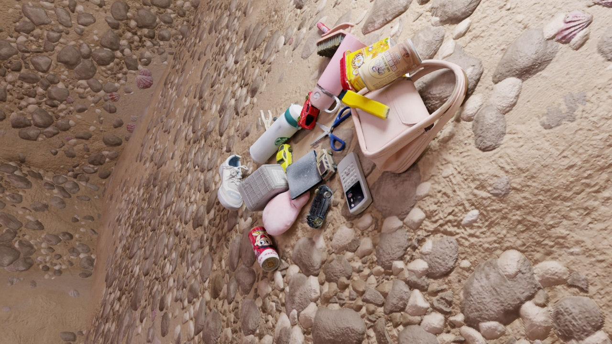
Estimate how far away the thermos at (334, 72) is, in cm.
112.2
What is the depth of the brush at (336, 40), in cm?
119.4
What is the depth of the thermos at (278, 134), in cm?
128.5
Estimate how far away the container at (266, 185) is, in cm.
120.6
